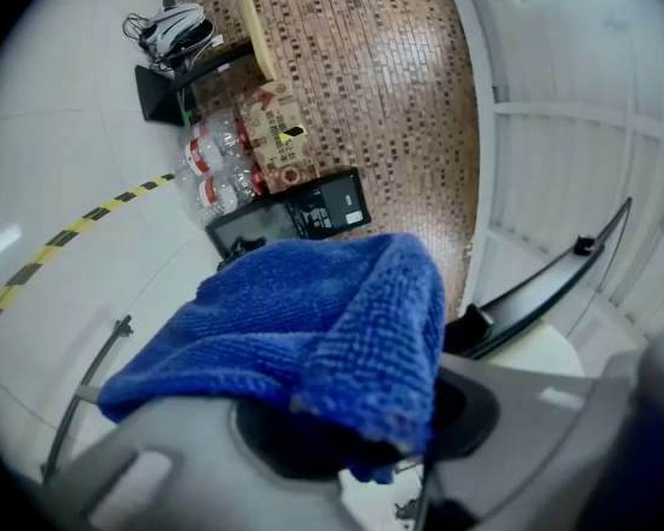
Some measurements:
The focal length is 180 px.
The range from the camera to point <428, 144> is one hundred nineteen centimetres.
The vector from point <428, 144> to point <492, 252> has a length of one hundred eighty-one centimetres.
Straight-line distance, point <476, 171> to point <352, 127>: one hundred thirty centimetres.
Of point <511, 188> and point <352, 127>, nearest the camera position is point <352, 127>.
